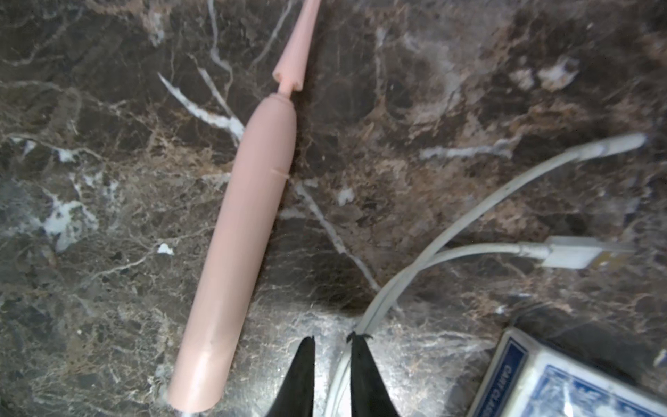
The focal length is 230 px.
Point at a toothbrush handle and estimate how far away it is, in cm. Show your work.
Position in the image: (265, 154)
Endpoints: (210, 246), (261, 262)
Size in pixels = √((261 - 210)² + (262 - 246)²) = 53 px
Real size ≈ 2.3 cm
Depth = focal length · real size / size in pixels = 230 · 2.3 / 53 = 10.0 cm
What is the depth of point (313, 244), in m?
0.119
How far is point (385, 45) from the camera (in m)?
0.113
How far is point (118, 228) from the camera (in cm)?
12.9
